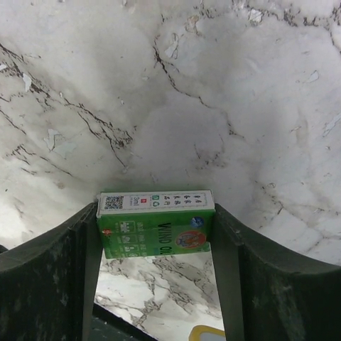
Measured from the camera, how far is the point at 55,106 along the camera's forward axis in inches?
4.47

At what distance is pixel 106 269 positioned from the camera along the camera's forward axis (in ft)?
0.623

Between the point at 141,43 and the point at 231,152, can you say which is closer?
the point at 141,43

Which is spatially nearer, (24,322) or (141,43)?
(24,322)

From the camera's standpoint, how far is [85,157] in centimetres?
13.0

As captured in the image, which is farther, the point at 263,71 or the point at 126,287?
the point at 126,287

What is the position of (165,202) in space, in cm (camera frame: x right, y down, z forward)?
(-0.3, 1.5, 13.2)

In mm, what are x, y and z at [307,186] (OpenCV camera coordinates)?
(69, 8, 141)

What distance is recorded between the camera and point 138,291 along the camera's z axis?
8.23 inches

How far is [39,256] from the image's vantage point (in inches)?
2.93

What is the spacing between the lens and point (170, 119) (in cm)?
11.7

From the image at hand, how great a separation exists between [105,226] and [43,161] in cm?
4.3

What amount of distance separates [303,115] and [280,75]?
2.2 centimetres

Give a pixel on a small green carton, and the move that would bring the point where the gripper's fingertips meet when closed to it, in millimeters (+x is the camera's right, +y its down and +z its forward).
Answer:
[153, 231], offset (0, 9, -15)

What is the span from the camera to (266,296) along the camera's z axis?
0.062 metres

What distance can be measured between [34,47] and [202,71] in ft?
0.202

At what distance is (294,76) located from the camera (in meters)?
0.106
